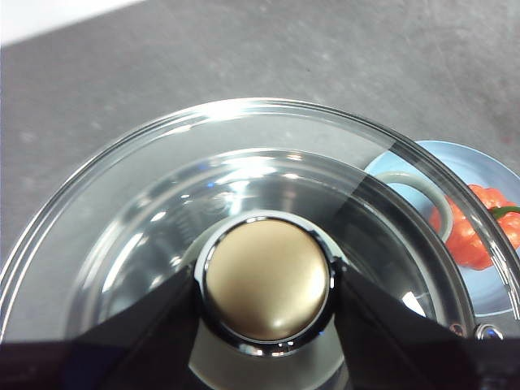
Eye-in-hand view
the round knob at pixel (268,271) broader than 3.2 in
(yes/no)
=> No.
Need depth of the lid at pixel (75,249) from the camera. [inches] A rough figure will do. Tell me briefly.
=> Approximately 15 in.
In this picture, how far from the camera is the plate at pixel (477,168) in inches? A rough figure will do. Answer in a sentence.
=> It's about 17 in away.
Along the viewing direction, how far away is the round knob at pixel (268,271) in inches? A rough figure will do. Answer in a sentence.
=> I'd estimate 4 in.
